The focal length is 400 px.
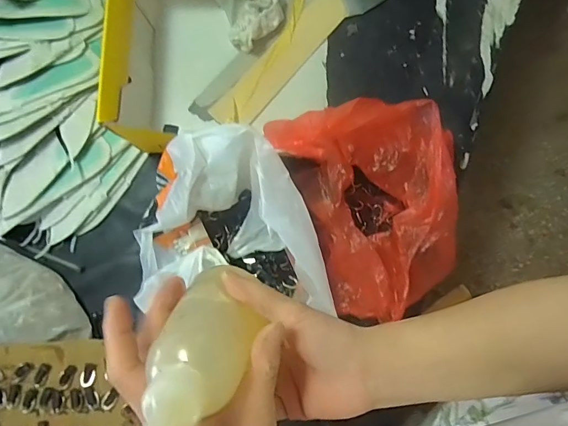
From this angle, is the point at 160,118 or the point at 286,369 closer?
the point at 286,369

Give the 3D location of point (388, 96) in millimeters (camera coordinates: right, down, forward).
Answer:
(141, -157, 527)

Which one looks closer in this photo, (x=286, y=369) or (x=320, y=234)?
(x=286, y=369)

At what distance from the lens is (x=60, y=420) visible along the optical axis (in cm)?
47.2

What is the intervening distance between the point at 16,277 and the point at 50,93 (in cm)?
22.5

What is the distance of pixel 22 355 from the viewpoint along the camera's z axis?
47.2 centimetres

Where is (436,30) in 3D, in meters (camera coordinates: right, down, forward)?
(0.210, -0.253, 0.538)

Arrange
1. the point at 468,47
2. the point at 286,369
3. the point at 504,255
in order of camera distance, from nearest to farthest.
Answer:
1. the point at 286,369
2. the point at 468,47
3. the point at 504,255

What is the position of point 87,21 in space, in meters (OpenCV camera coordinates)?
(-0.262, -0.256, 0.534)

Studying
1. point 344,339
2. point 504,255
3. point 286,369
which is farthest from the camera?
point 504,255

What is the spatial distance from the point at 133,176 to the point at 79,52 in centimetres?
17.2

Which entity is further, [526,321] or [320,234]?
[320,234]

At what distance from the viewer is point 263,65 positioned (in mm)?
536

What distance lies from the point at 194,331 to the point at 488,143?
1260 mm

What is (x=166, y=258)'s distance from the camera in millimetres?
461

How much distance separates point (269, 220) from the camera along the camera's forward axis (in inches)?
16.56

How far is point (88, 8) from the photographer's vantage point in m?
0.54

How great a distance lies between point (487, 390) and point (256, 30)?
18.19 inches

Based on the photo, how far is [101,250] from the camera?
53.0 cm

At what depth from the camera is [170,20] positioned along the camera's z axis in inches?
21.57

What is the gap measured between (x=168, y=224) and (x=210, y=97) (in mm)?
199

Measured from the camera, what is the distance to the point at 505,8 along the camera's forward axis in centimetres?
54.0

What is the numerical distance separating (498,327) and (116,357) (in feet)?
0.80
